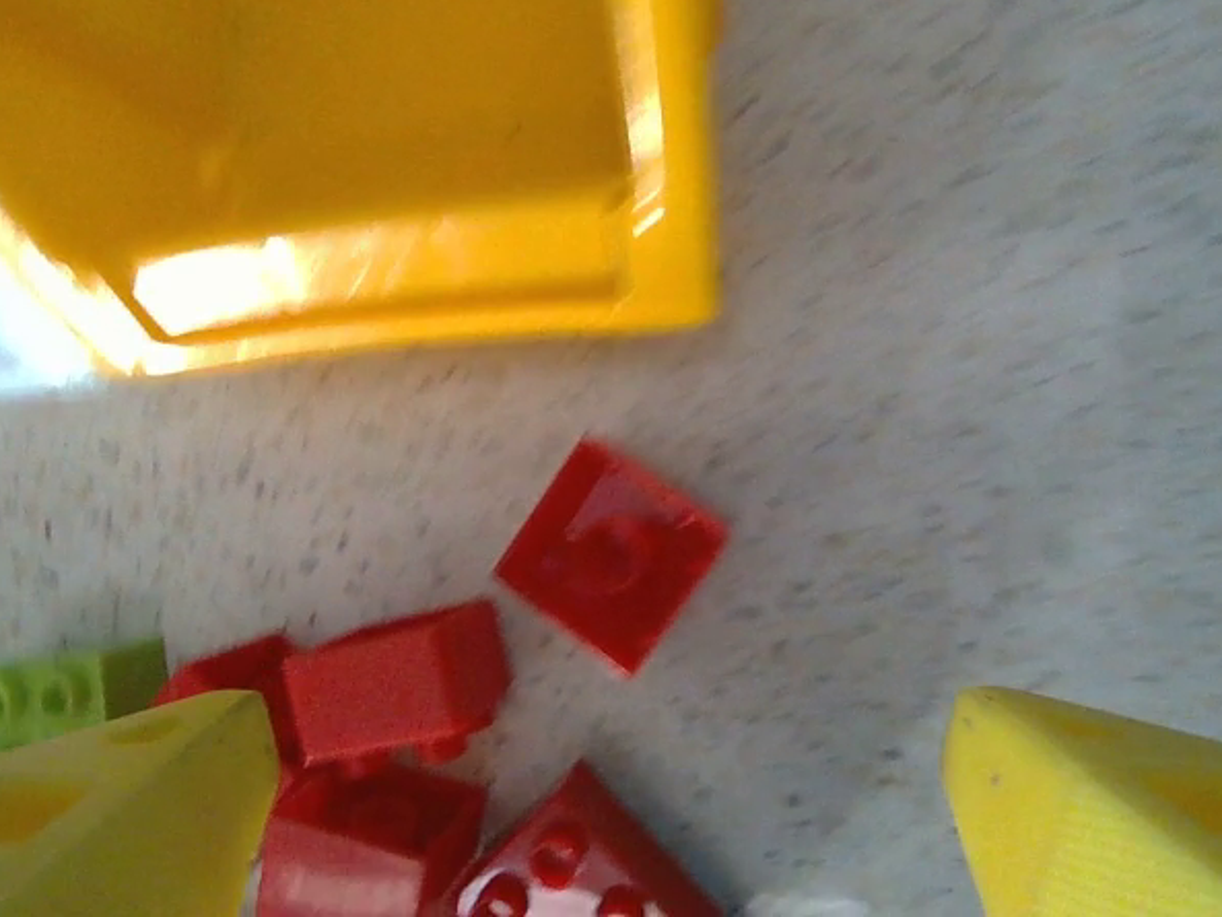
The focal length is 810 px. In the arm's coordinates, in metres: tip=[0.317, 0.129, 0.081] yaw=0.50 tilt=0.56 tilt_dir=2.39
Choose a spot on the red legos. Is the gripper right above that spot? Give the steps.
Red legos: at (613, 553)
Where the gripper would land: (661, 647)
Gap right in the picture ~ -0.009 m
Gap up in the picture ~ 0.017 m
Picture right, in the arm's axes = (cos(yaw), sin(yaw)) = (cos(0.50), sin(0.50)) = (0.878, 0.479)
Picture up, in the arm's axes = (-sin(yaw), cos(yaw)) = (-0.479, 0.878)
Move = gap right * picture right + gap up * picture up = -0.009 * (0.878, 0.479) + 0.017 * (-0.479, 0.878) = (-0.016, 0.011) m
Goal = tip + move = (0.317, 0.129) + (-0.016, 0.011) = (0.301, 0.140) m
Distance to move = sqrt((-0.016)**2 + 0.011**2) = 0.019 m
Lined up (within 0.02 m)? 0.019 < 0.02, so yes
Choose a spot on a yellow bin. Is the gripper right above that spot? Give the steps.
Yellow bin: at (345, 114)
Where the gripper would land: (661, 647)
Gap right in the picture ~ -0.071 m
Gap up in the picture ~ 0.112 m
Picture right, in the arm's axes = (cos(yaw), sin(yaw)) = (cos(0.50), sin(0.50)) = (0.878, 0.479)
Picture up, in the arm's axes = (-sin(yaw), cos(yaw)) = (-0.479, 0.878)
Move = gap right * picture right + gap up * picture up = -0.071 * (0.878, 0.479) + 0.112 * (-0.479, 0.878) = (-0.116, 0.064) m
Goal = tip + move = (0.317, 0.129) + (-0.116, 0.064) = (0.201, 0.193) m
Distance to move = sqrt((-0.116)**2 + 0.064**2) = 0.132 m
Lined up (within 0.02 m)? 0.132 >= 0.02, so no
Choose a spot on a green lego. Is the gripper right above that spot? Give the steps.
Green lego: at (36, 701)
Where the gripper would land: (661, 647)
Gap right in the picture ~ -0.134 m
Gap up in the picture ~ -0.016 m
Picture right, in the arm's axes = (cos(yaw), sin(yaw)) = (cos(0.50), sin(0.50)) = (0.878, 0.479)
Picture up, in the arm's axes = (-sin(yaw), cos(yaw)) = (-0.479, 0.878)
Move = gap right * picture right + gap up * picture up = -0.134 * (0.878, 0.479) + (-0.016) * (-0.479, 0.878) = (-0.110, -0.078) m
Goal = tip + move = (0.317, 0.129) + (-0.110, -0.078) = (0.207, 0.051) m
Distance to move = sqrt((-0.110)**2 + (-0.078)**2) = 0.135 m
Lined up (within 0.02 m)? 0.135 >= 0.02, so no
